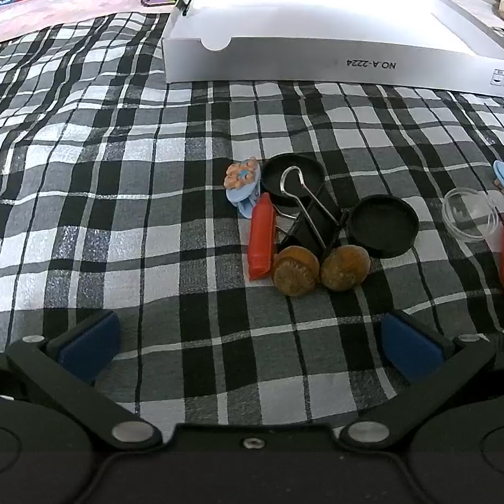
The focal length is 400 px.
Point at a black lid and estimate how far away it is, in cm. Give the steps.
Pixel: (385, 225)
Opposite edges: (354, 205), (412, 246)
Size in the image = √((412 − 354)² + (246 − 205)²) = 71 px
True size ≈ 3.4 cm
Distance from the camera = focal length × true size ÷ size in the image = 400 × 3.4 ÷ 71 = 19.2 cm
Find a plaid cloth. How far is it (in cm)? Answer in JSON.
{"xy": [41, 203], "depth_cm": 18.5}
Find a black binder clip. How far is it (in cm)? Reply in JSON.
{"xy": [310, 213], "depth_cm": 18.7}
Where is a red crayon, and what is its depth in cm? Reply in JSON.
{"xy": [261, 240], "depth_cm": 16.7}
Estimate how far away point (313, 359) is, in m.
0.140
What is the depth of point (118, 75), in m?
0.281
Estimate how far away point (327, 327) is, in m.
0.149
